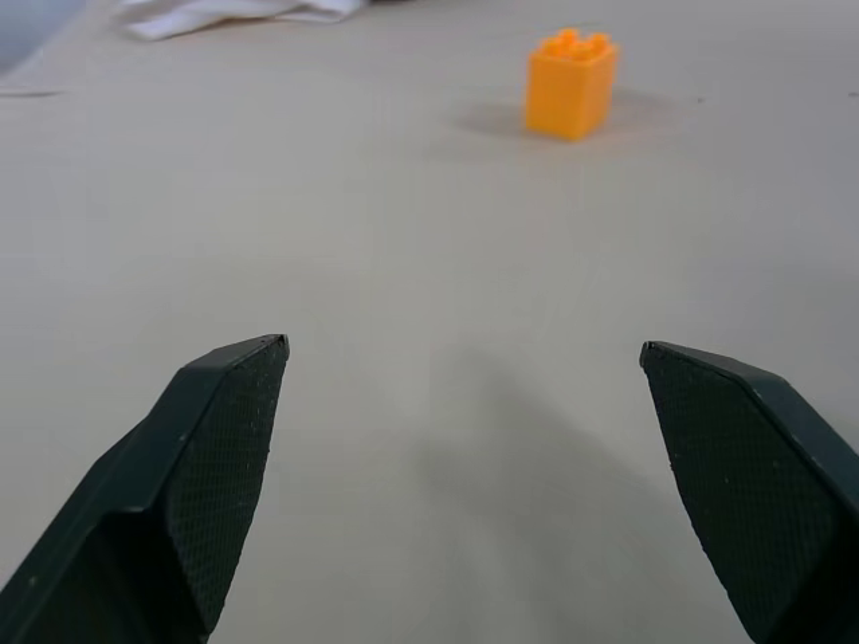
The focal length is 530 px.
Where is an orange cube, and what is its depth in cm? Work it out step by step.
Location: (571, 87)
Edge pixels: (562, 138), (575, 30)
Size in the image = √((575 − 562)² + (138 − 30)²) = 109 px
Physical size ≈ 5.1 cm
Depth = focal length × physical size ÷ size in the image = 530 × 5.1 ÷ 109 = 24.8 cm
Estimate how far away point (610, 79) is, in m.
0.25
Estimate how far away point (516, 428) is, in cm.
12.7
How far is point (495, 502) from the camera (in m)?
0.11
